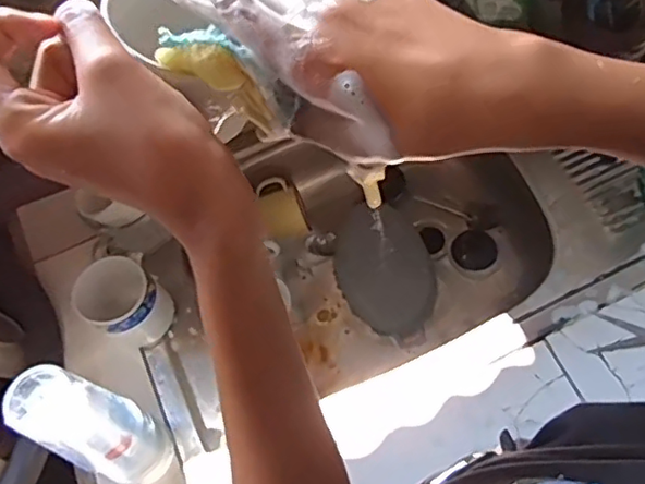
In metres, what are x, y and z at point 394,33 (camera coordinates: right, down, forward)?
(0.033, -0.093, 0.293)

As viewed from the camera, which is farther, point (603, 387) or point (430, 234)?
point (430, 234)

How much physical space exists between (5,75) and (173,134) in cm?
7.4

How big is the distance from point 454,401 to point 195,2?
0.55 metres

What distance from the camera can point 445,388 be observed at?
0.74 meters

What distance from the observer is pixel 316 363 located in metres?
0.90

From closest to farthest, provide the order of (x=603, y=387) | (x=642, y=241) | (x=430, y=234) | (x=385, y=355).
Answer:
(x=603, y=387) → (x=642, y=241) → (x=385, y=355) → (x=430, y=234)

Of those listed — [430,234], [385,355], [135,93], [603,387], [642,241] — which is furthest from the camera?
[430,234]

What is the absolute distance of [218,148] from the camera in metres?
0.30

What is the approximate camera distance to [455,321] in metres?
0.87

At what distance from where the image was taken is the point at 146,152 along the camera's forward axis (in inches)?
11.18

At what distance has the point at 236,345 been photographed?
319mm

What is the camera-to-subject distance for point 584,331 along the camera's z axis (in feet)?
2.44

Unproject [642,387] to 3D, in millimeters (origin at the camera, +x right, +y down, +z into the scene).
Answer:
(367, 167, 706)

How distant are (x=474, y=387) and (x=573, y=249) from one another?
0.22m

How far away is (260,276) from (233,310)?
24mm

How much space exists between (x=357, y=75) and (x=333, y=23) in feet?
0.09

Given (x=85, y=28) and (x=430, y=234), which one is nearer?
(x=85, y=28)

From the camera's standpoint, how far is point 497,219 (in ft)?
3.13

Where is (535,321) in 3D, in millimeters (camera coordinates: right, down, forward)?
(257, 96, 758)

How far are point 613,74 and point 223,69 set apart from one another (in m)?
0.18

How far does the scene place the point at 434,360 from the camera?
2.516 ft

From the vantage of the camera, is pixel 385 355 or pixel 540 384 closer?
pixel 540 384
